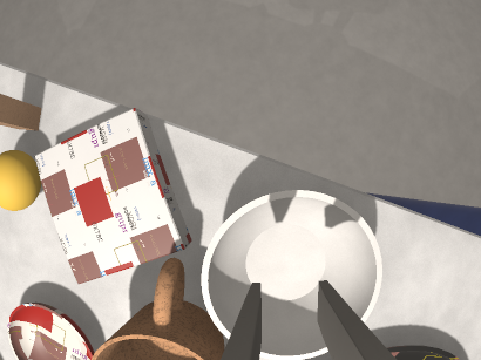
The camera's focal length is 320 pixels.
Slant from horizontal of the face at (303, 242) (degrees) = 0
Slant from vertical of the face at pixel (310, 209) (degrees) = 31
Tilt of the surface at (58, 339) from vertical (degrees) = 90
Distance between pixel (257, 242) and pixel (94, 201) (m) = 0.105
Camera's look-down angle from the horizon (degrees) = 89
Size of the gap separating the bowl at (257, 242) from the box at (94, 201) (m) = 0.017
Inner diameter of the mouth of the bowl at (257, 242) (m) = 0.093
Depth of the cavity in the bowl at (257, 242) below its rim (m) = 0.039
